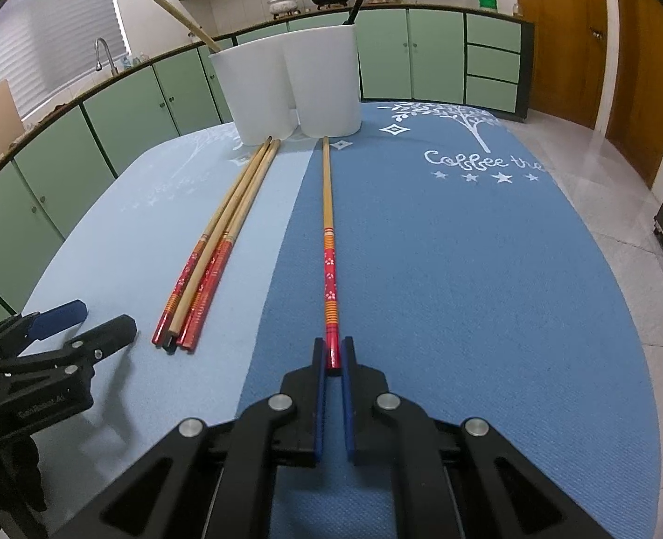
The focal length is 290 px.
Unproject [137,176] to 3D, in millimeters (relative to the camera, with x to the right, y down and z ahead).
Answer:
(-284, -139, 334)

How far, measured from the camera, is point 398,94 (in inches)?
66.80

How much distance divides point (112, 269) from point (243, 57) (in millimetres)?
234

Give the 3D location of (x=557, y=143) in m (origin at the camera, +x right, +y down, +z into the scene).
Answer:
(1.452, -0.822, 1.273)

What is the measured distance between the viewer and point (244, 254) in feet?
0.590

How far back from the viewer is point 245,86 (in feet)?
0.793

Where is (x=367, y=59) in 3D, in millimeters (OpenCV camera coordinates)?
(245, -1429, 1550)

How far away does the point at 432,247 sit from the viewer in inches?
6.29

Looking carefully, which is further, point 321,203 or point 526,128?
point 526,128

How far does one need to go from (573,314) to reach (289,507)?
0.166 metres

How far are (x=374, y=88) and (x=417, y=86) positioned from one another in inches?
12.05

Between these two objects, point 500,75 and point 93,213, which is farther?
point 500,75

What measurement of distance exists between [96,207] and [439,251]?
44.0 centimetres

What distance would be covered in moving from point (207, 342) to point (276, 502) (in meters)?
0.089

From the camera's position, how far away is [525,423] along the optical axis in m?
0.087

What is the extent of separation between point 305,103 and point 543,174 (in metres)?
0.242

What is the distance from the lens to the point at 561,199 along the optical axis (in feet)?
0.566

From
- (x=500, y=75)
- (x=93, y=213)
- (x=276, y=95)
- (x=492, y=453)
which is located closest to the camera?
(x=492, y=453)

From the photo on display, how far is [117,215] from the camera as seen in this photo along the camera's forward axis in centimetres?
26.5

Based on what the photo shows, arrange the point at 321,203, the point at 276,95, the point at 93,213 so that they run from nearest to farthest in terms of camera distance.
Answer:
1. the point at 321,203
2. the point at 276,95
3. the point at 93,213

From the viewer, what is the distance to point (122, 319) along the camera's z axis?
138 millimetres

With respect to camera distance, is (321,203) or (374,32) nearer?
(321,203)

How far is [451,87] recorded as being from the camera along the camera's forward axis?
1512 millimetres
